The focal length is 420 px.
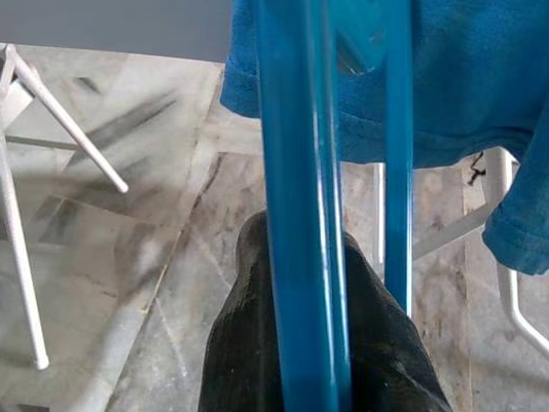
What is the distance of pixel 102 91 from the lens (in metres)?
1.198

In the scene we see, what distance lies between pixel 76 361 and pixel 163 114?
66.1 cm

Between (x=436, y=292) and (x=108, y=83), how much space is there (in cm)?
104.9

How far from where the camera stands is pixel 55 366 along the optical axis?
2.489 feet

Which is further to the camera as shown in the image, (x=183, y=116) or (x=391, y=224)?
(x=183, y=116)

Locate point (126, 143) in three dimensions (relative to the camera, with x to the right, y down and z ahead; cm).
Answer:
(-38.3, -16.3, 107.4)

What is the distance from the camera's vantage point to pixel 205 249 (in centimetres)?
89.5

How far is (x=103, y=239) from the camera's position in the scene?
910 mm

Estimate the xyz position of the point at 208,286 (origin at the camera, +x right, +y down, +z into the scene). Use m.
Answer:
(-0.135, 0.164, 0.846)

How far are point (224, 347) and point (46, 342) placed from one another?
87.1 centimetres

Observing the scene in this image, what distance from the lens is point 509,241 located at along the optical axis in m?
0.157

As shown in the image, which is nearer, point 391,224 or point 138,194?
point 391,224

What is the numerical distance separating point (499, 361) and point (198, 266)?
60.3cm

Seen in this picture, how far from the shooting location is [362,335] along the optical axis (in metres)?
0.063

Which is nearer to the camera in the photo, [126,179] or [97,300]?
[97,300]

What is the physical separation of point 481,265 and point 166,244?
67.7 cm

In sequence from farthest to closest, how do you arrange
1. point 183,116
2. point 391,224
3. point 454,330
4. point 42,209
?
point 183,116 → point 42,209 → point 454,330 → point 391,224

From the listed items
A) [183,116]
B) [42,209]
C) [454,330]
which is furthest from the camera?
[183,116]

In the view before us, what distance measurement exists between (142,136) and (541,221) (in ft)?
3.475

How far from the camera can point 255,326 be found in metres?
0.063

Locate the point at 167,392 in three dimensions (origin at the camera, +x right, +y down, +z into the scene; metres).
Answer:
(-0.190, 0.331, 0.729)

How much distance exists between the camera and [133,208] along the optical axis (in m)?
0.957

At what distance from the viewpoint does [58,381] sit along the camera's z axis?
2.439 ft
